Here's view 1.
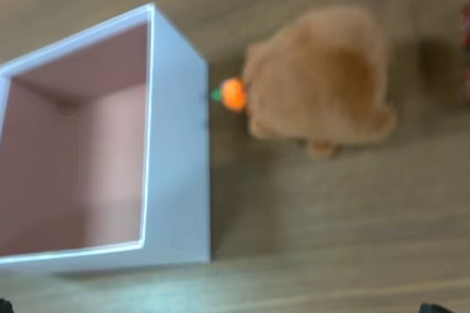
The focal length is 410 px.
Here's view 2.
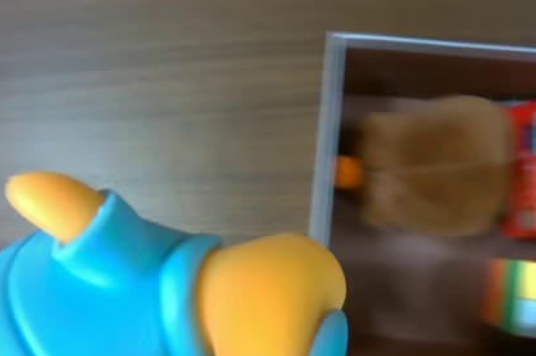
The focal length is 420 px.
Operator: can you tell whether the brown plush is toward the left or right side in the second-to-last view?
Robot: Right.
